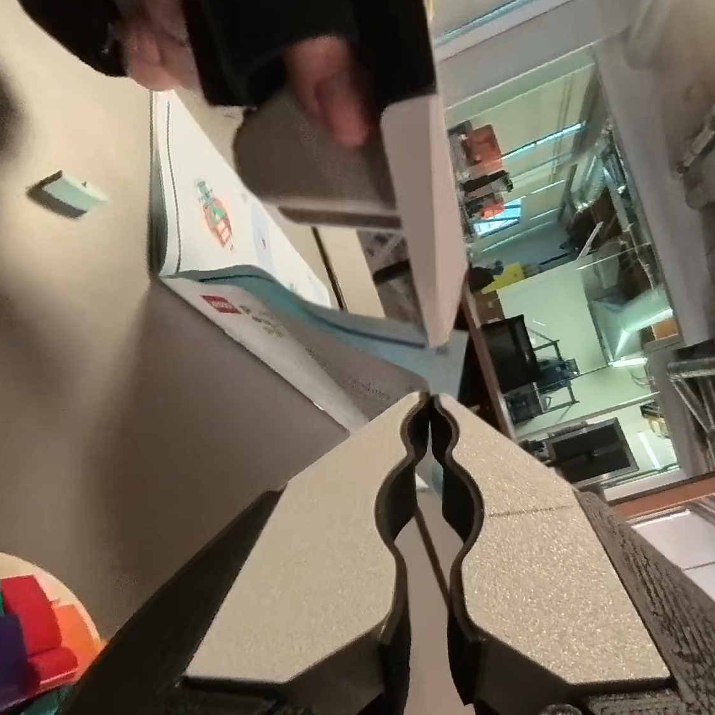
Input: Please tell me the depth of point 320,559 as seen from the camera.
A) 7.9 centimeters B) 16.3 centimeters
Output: A) 7.9 centimeters
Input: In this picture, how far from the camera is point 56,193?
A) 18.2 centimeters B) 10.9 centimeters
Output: A) 18.2 centimeters
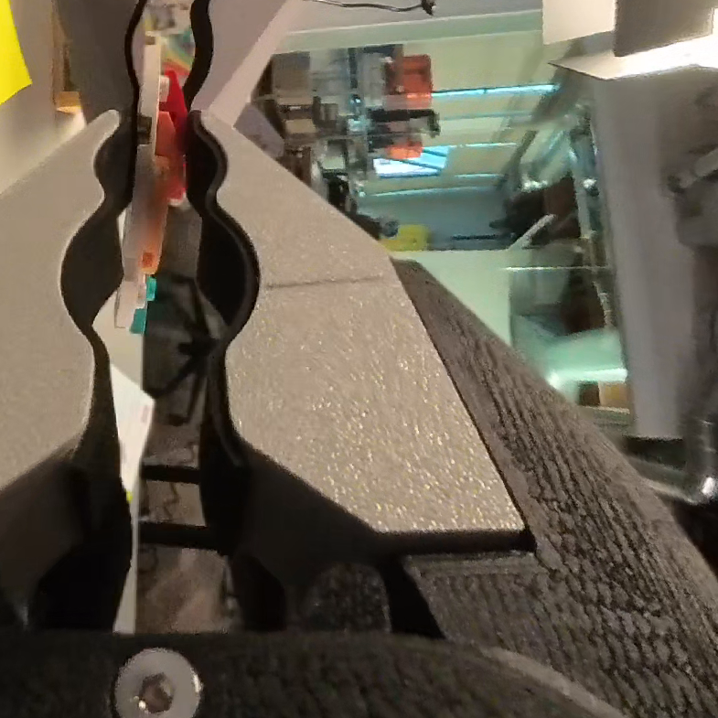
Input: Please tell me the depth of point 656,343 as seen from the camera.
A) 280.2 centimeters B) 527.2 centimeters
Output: B) 527.2 centimeters
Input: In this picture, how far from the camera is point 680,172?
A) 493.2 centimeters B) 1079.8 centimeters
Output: A) 493.2 centimeters
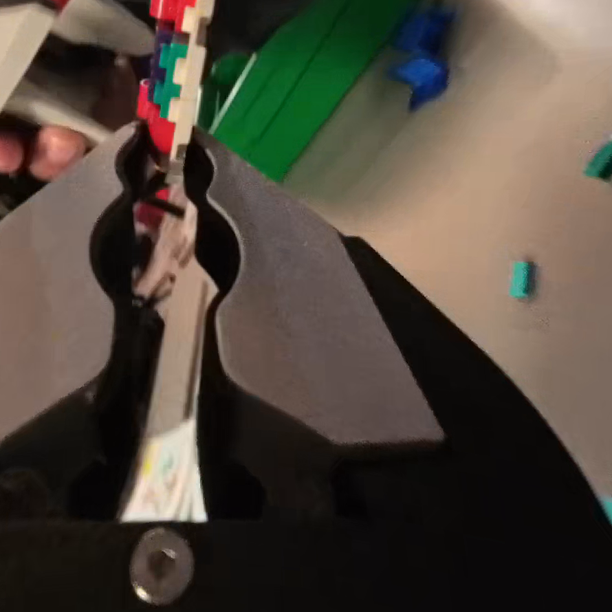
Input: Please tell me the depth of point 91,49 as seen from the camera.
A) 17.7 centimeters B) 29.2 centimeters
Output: A) 17.7 centimeters
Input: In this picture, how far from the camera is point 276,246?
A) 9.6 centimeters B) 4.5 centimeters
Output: A) 9.6 centimeters
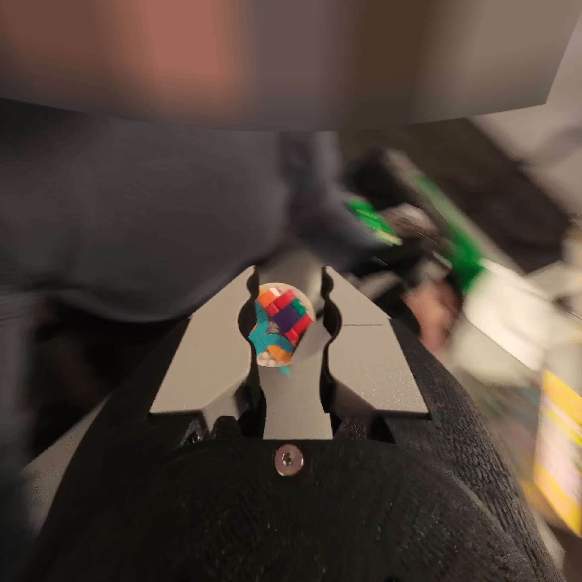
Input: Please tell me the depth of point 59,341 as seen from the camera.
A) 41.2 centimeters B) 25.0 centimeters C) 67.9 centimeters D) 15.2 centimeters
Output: A) 41.2 centimeters
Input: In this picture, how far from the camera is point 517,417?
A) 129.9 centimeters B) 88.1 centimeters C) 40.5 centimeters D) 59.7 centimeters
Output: C) 40.5 centimeters
